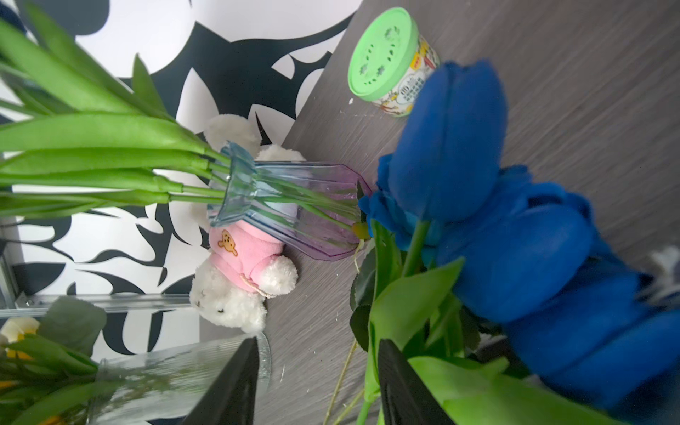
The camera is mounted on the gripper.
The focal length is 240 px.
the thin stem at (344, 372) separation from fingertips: 17.7 centimetres
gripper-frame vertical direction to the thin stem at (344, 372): down
